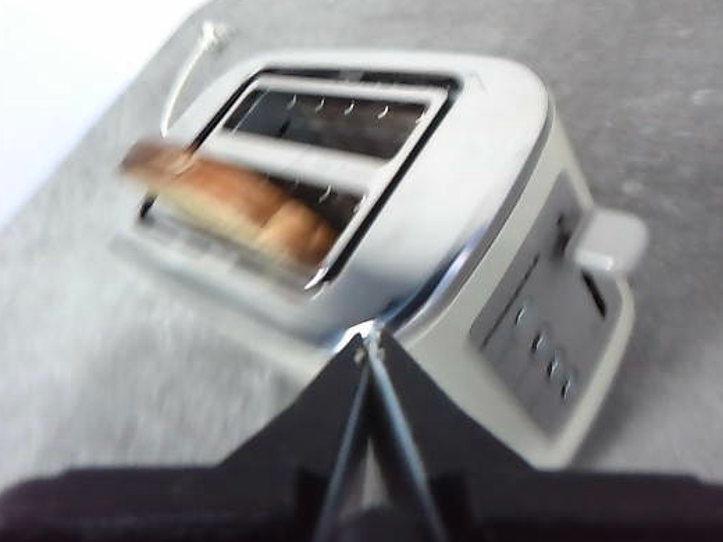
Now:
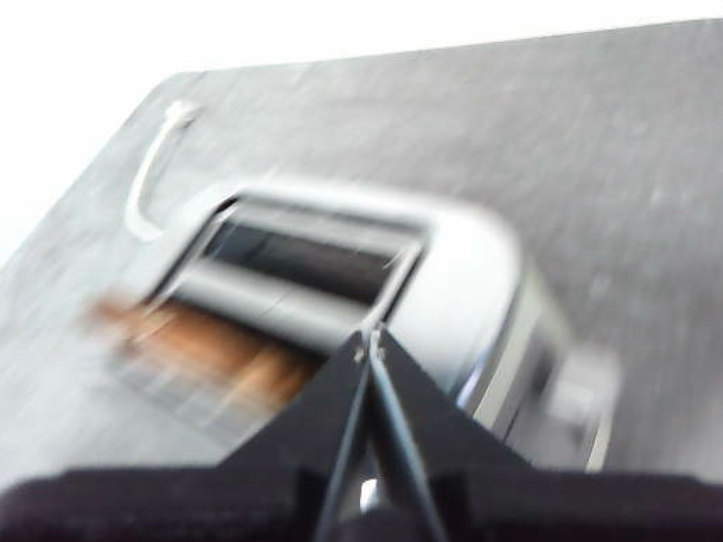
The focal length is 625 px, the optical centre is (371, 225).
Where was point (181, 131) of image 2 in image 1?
[215, 54]
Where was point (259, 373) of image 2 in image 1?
[281, 216]
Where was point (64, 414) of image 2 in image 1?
[96, 315]
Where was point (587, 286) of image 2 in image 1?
[620, 184]
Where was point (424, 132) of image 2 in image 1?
[459, 45]
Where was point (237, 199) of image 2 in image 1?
[268, 70]
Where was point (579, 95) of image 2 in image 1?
[622, 2]
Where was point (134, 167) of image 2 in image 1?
[168, 89]
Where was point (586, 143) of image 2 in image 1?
[627, 49]
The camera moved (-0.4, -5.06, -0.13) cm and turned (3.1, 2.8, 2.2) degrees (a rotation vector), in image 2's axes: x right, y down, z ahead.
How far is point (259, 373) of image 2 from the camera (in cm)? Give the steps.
Same point in image 1: (281, 216)
Lens distortion: small
Corrected for the turn = (281, 216) rotated by (-3.1, -2.8, -2.2) degrees = (250, 254)
Disparity in y = 254 - 373 = -119 px
Pixels from centre = 254 - 225 = 29 px
Depth = (focal length * move down - pixels from centre * move ahead) / disparity = (625 * (-5.06) - 29 * (-0.13)) / (-119) = (-3162.5 - (-3.77)) / (-119) = -3158.73 / (-119) = 26.5 cm
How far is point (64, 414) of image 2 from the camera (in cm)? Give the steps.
Same point in image 1: (96, 315)
Lens distortion: small
Corrected for the turn = (96, 315) rotated by (-3.1, -2.8, -2.2) degrees = (60, 364)
Disparity in y = 364 - 414 = -50 px
Pixels from centre = 364 - 225 = 139 px
Depth = (focal length * move down - pixels from centre * move ahead) / disparity = (625 * (-5.06) - 139 * (-0.13)) / (-50) = (-3162.5 - (-18.07)) / (-50) = -3144.43 / (-50) = 62.9 cm
